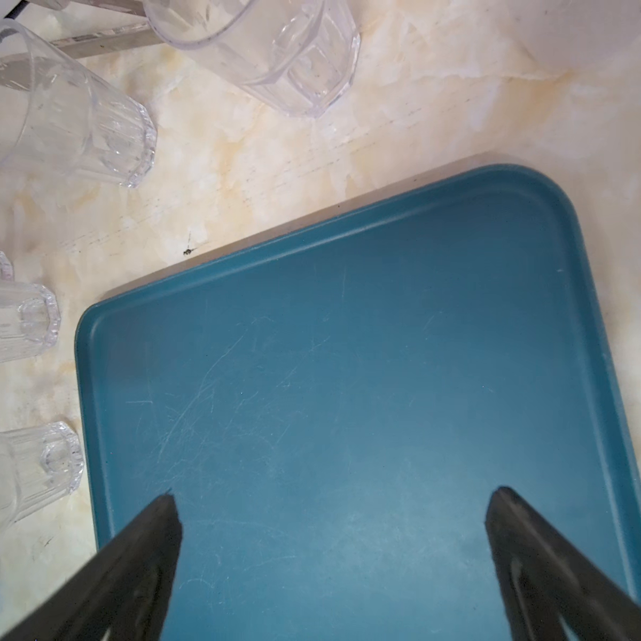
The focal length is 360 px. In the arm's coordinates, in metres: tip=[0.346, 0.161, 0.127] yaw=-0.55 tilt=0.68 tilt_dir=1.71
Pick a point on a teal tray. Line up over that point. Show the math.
Teal tray: at (362, 361)
Going straight down, the gripper lands at: (432, 419)
Gap right in the image ≈ -0.040 m
Gap up in the image ≈ 0.027 m
Image right, in the arm's axes = (cos(yaw), sin(yaw)) = (cos(-0.55), sin(-0.55)) = (0.853, -0.523)
Image up, in the arm's axes = (-sin(yaw), cos(yaw)) = (0.523, 0.853)
Move = gap right × image right + gap up × image up = -0.040 × (0.853, -0.523) + 0.027 × (0.523, 0.853) = (-0.020, 0.044) m
Goal = tip + move = (0.346, 0.161) + (-0.020, 0.044) = (0.326, 0.205) m
Length of the move = √((-0.020)² + 0.044²) = 0.048 m
Lined up already (within 0.02 m)? 0.048 ≥ 0.02, so no
